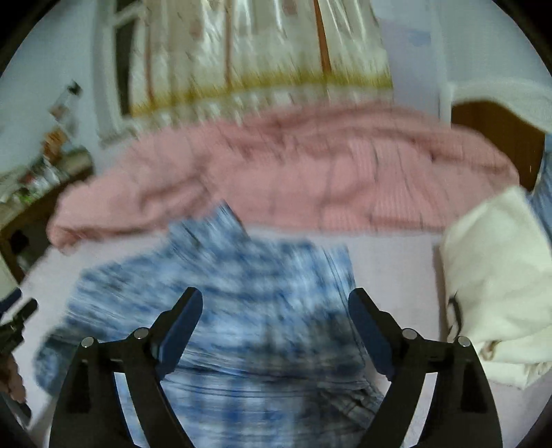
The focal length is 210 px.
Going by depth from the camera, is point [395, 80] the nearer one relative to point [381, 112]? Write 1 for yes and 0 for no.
0
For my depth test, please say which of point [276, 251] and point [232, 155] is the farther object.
Of point [276, 251] and point [232, 155], the one farther from the camera is point [232, 155].
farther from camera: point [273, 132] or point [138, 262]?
Between point [138, 262] and point [273, 132], the one that lies farther from the camera is point [273, 132].
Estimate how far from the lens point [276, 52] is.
The photo places point [276, 52] at a depth of 67.1 centimetres.
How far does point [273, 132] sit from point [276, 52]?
In the real scene, point [276, 52] and point [273, 132] are separated by 47.1 centimetres, point to point.
